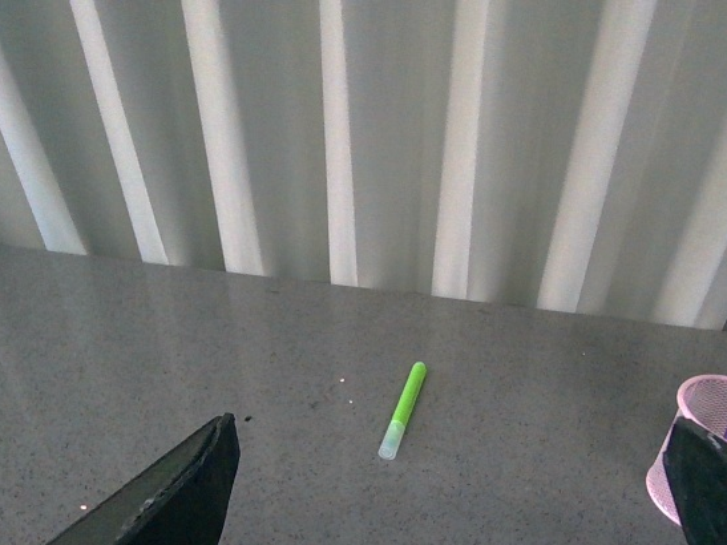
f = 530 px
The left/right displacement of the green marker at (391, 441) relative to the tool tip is 1.5 centimetres left.
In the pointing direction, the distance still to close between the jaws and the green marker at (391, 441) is 28.3 centimetres.
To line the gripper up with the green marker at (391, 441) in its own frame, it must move 25.7 centimetres down.
